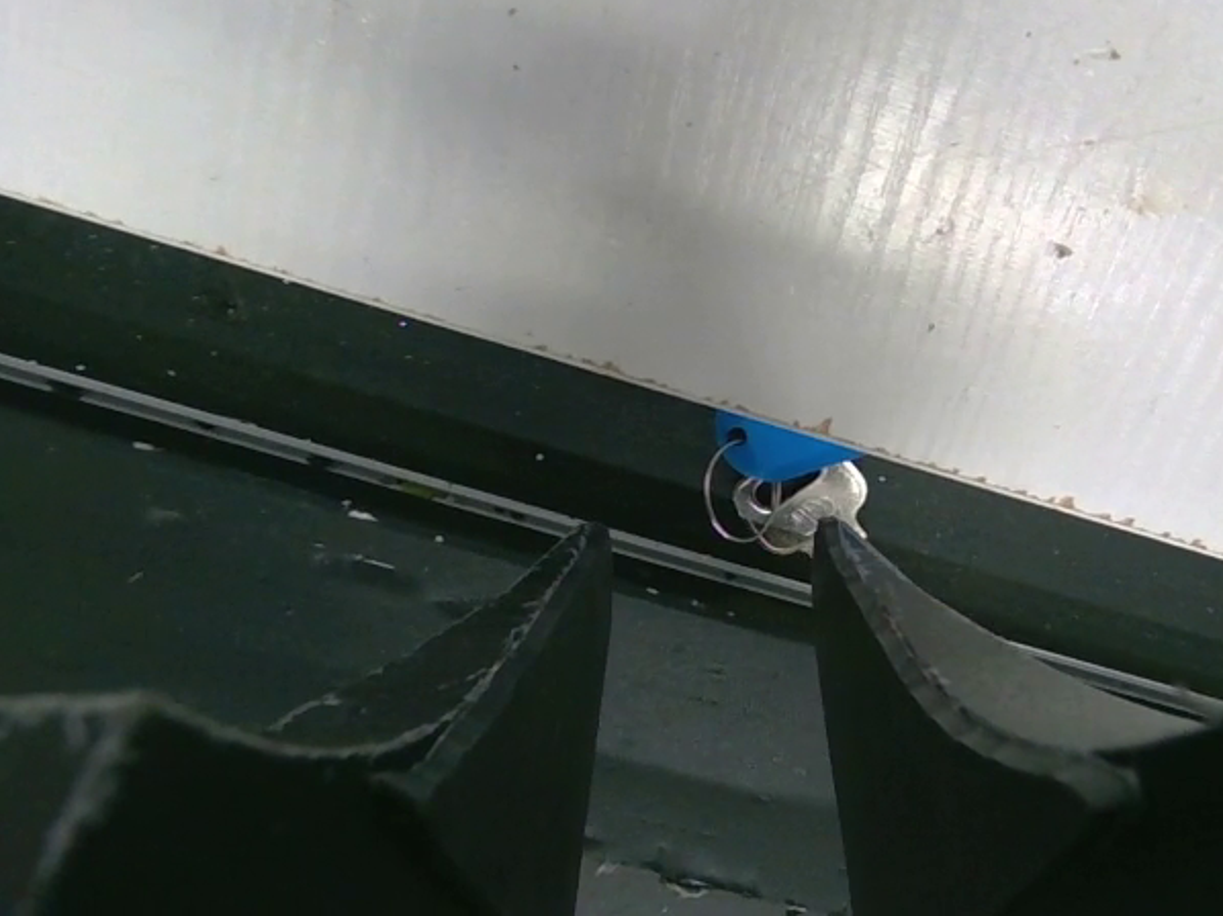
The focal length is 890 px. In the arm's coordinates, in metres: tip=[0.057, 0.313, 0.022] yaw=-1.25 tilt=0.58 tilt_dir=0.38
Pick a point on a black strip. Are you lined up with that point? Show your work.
Black strip: pixel (13, 277)
Going straight down, the gripper lands at: (715, 485)
Gap right in the image ≈ -0.133 m
Gap up in the image ≈ 0.040 m
Image right, in the arm's axes = (cos(yaw), sin(yaw)) = (cos(-1.25), sin(-1.25)) = (0.315, -0.949)
Image up, in the arm's axes = (-sin(yaw), cos(yaw)) = (0.949, 0.315)
Move = gap right × image right + gap up × image up = -0.133 × (0.315, -0.949) + 0.040 × (0.949, 0.315) = (-0.004, 0.139) m
New position = tip + move = (0.057, 0.313) + (-0.004, 0.139) = (0.053, 0.452) m
Distance to move = √((-0.004)² + 0.139²) = 0.139 m
Lined up (within 0.02 m)? 0.139 ≥ 0.02, so no
